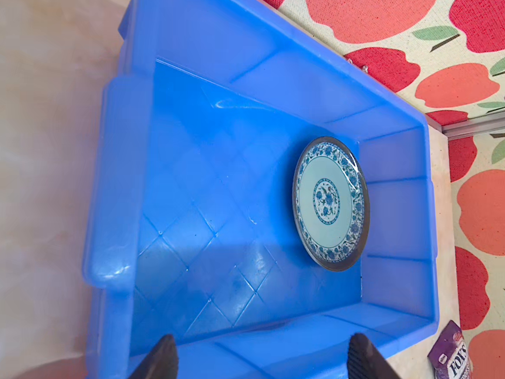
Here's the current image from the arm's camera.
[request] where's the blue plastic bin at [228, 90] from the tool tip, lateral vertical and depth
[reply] 31 mm left, 34 mm up and 221 mm forward to reach the blue plastic bin.
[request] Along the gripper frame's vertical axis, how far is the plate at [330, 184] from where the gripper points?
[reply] In the tool frame, the vertical correction needed to align with the plate at [330, 184] is 81 mm down.
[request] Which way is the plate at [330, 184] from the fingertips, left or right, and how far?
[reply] 85 mm right.
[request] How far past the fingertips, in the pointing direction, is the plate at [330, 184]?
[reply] 261 mm in the pointing direction.
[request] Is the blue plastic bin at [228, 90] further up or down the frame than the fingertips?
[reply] In the frame, the blue plastic bin at [228, 90] appears further up.
